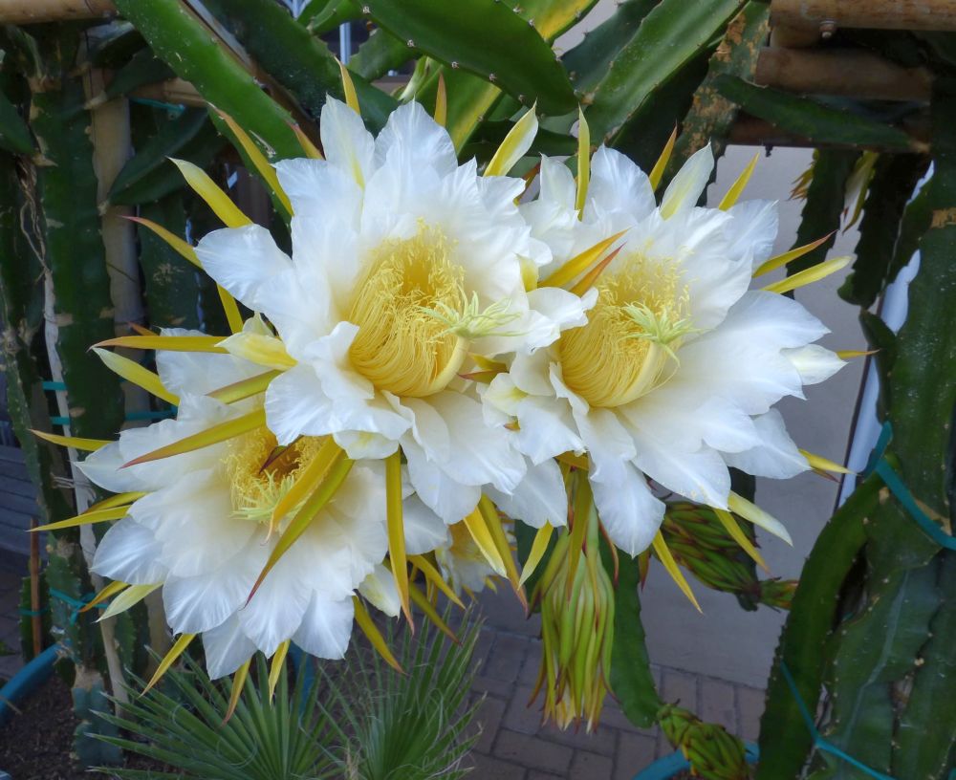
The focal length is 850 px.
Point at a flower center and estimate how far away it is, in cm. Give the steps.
Pixel: (408, 315)
Endpoints: (402, 394), (423, 226)
Size in the image = √((423 - 402)² + (394 - 226)²) = 169 px
Real size ≈ 9.7 cm
Distance = focal length · real size / size in the image = 850 · 9.7 / 169 = 48.8 cm
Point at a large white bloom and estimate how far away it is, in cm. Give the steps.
Pixel: (395, 302)
Endpoints: (337, 101), (455, 520)
Size in the image = √((455 - 337)² + (520 - 101)²) = 435 px
Real size ≈ 24.1 cm
Distance = focal length · real size / size in the image = 850 · 24.1 / 435 = 47.1 cm
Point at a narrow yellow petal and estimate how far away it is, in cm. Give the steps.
Pixel: (397, 528)
Endpoints: (391, 455), (412, 629)
Size in the image = √((412 - 391)² + (629 - 455)²) = 175 px
Real size ≈ 9.8 cm
Distance = focal length · real size / size in the image = 850 · 9.8 / 175 = 47.6 cm
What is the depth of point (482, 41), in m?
0.628
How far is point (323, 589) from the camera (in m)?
0.490
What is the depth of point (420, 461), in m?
0.449
